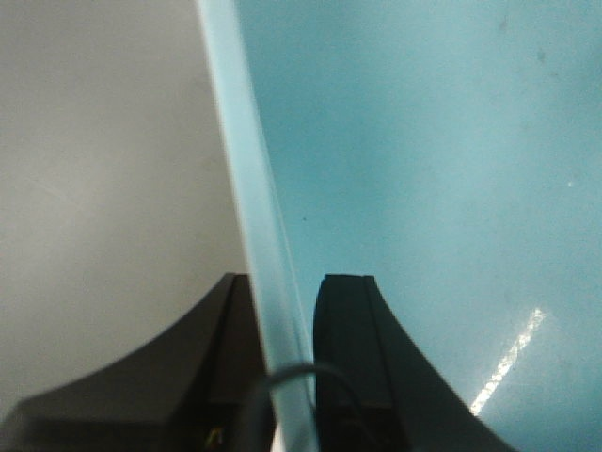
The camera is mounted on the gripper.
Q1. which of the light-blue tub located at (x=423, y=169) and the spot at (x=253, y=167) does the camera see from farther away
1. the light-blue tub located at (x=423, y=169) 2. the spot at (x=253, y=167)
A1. 1. the light-blue tub located at (x=423, y=169)

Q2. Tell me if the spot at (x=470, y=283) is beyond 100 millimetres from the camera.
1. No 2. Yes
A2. 2. Yes

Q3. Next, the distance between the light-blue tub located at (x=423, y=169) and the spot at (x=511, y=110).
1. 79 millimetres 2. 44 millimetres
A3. 2. 44 millimetres

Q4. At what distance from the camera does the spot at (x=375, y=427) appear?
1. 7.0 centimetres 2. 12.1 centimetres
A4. 1. 7.0 centimetres

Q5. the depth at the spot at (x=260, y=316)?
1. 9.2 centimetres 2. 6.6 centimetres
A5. 1. 9.2 centimetres

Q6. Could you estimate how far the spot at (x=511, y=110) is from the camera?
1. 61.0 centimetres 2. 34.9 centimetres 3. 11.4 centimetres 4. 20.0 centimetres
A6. 4. 20.0 centimetres

